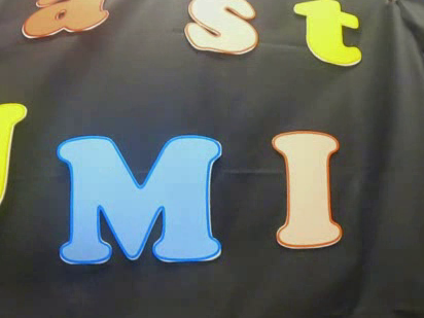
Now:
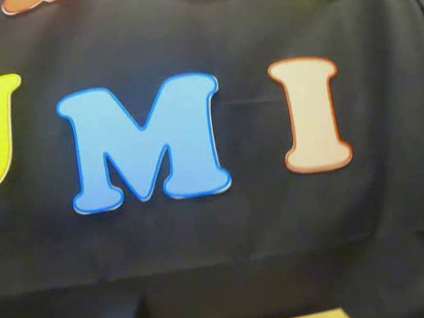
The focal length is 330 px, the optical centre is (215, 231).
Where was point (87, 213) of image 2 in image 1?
[73, 263]
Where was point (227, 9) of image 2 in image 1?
[242, 69]
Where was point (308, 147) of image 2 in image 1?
[300, 224]
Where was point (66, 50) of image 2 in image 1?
[77, 89]
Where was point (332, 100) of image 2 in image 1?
[330, 178]
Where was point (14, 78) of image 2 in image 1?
[20, 109]
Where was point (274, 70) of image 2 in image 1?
[278, 141]
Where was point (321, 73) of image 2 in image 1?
[323, 149]
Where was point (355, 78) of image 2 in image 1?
[355, 156]
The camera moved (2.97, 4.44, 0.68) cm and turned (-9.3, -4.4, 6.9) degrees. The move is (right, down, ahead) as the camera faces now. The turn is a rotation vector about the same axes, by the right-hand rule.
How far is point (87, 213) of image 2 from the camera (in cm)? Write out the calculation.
In image 1: (73, 263)
Lens distortion: too large to triangulate
Estimated depth ≈ 68.6 cm
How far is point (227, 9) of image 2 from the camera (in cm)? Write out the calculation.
In image 1: (242, 69)
Lens distortion: too large to triangulate
Estimated depth ≈ 61.8 cm
